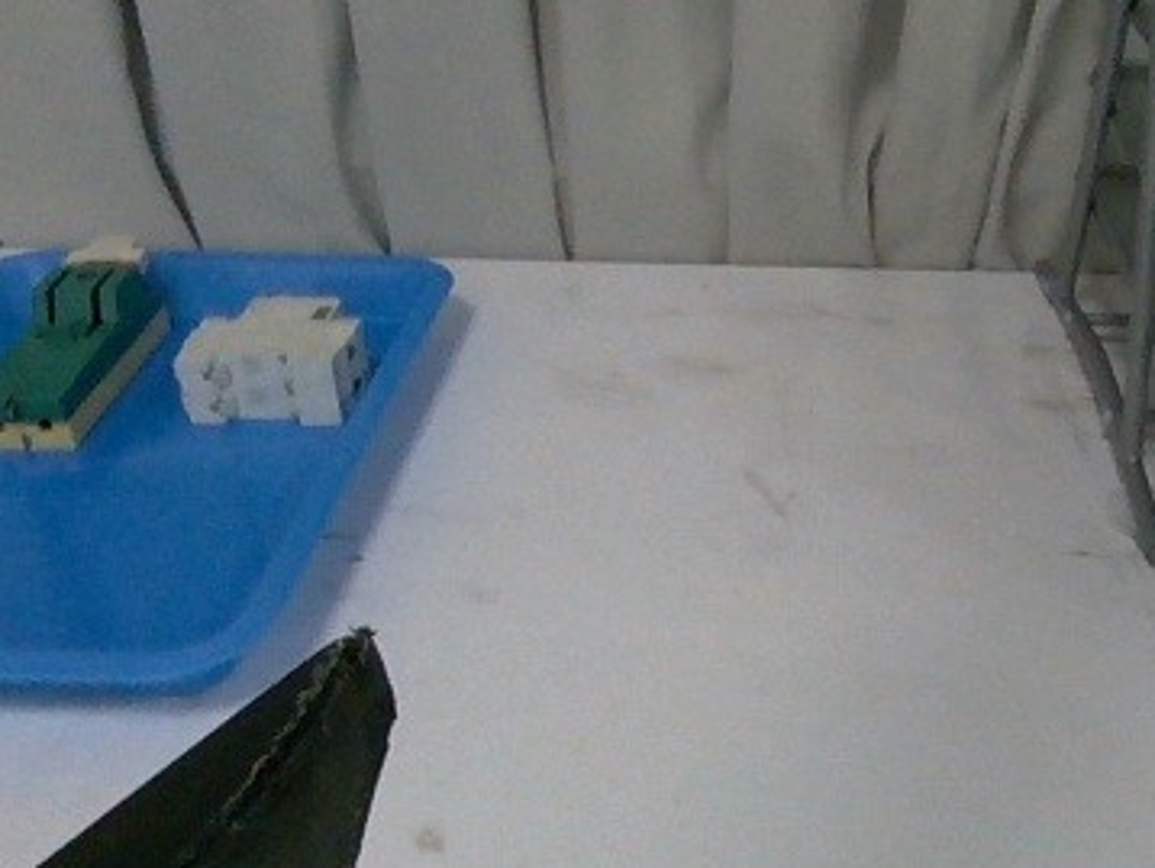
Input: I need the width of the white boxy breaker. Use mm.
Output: 87 mm
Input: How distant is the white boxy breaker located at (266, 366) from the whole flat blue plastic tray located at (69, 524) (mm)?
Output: 107 mm
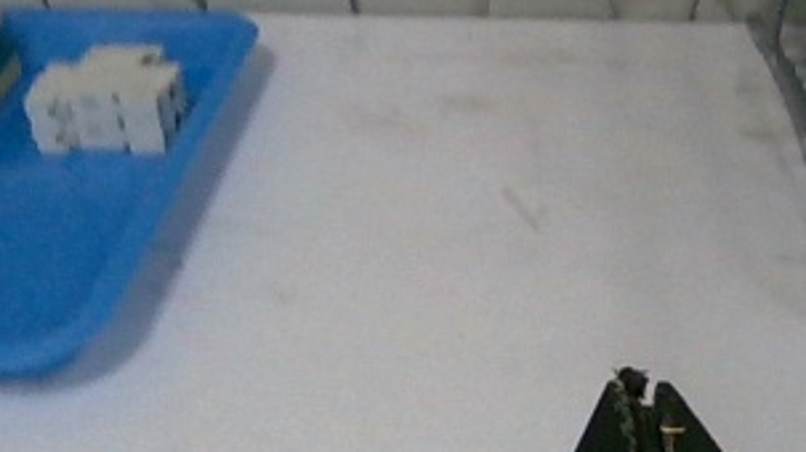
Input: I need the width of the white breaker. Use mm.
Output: 87 mm
